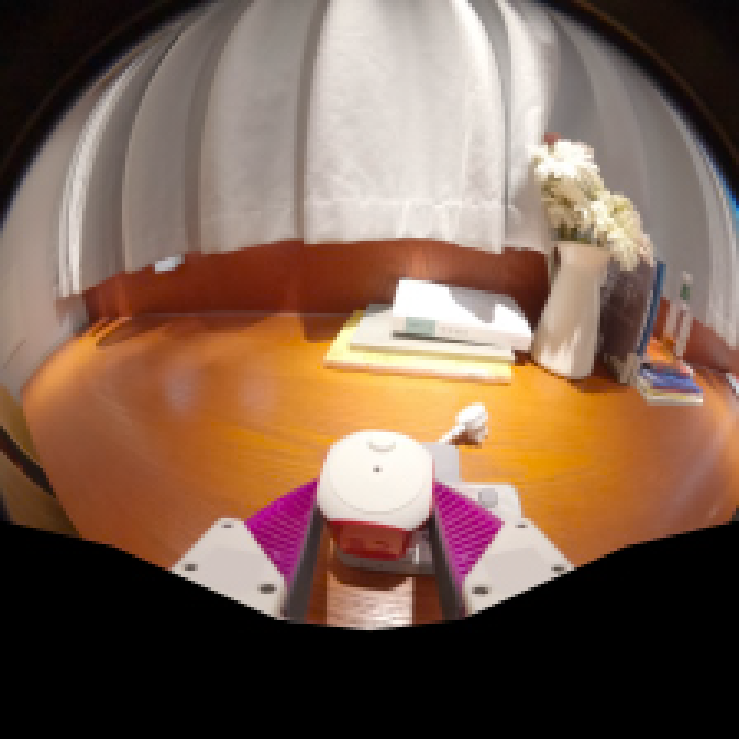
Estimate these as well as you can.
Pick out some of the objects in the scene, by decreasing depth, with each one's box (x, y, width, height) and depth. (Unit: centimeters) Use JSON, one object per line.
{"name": "white book", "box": [350, 304, 165, 59], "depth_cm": 46.4}
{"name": "white book", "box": [393, 280, 138, 70], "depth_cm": 43.5}
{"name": "yellow book", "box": [323, 310, 188, 73], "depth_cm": 42.9}
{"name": "white vase", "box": [531, 241, 79, 138], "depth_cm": 37.3}
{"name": "white power plug", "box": [439, 402, 49, 43], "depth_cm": 27.9}
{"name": "gray power strip", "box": [333, 442, 188, 132], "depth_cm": 19.4}

